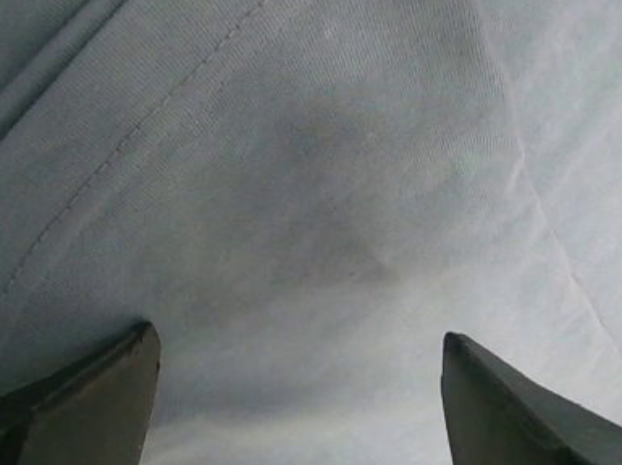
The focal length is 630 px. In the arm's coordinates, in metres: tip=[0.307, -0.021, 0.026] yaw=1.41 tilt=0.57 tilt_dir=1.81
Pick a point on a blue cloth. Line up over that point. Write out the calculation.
Blue cloth: at (317, 126)
Spot straight below the gripper: (257, 293)
Offset right in the image ≈ 0.017 m
Offset up in the image ≈ 0.042 m
Image right, in the arm's axes = (cos(yaw), sin(yaw)) = (cos(1.41), sin(1.41)) = (0.160, 0.987)
Image up, in the arm's axes = (-sin(yaw), cos(yaw)) = (-0.987, 0.160)
Move = offset right × image right + offset up × image up = 0.017 × (0.160, 0.987) + 0.042 × (-0.987, 0.160) = (-0.039, 0.023) m
Target = tip + move = (0.307, -0.021) + (-0.039, 0.023) = (0.268, 0.002) m
Length of the move = √((-0.039)² + 0.023²) = 0.045 m
Lined up to begin with (within 0.02 m)? 0.045 ≥ 0.02, so no
